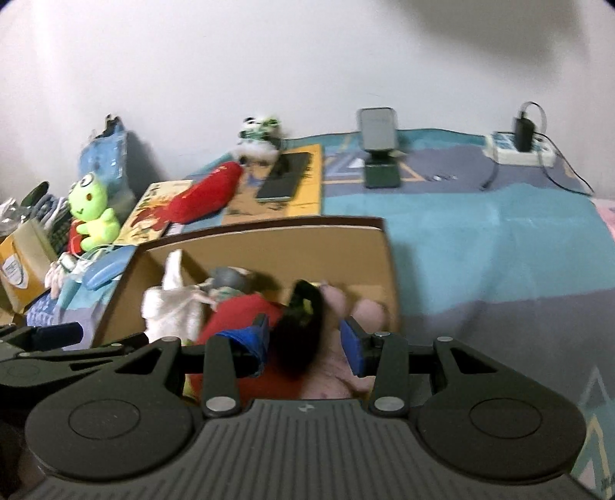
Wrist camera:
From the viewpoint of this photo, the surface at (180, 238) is 34.5 cm away.
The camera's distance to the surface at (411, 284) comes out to 35.5 cm.
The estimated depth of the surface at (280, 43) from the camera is 47.2 cm.
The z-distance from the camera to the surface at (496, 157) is 48.9 cm.
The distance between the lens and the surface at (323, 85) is 53.7 cm.
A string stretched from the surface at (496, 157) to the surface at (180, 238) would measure 60.9 cm.
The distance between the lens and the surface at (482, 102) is 48.7 cm.
